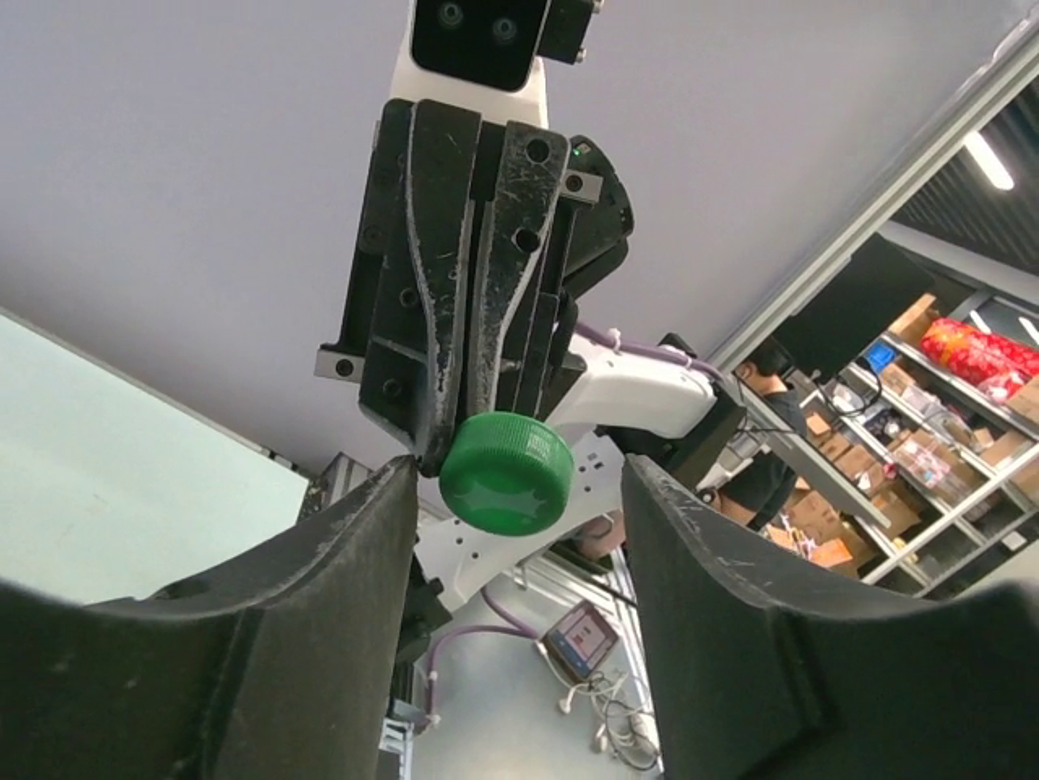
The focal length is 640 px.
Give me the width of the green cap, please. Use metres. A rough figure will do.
0.03
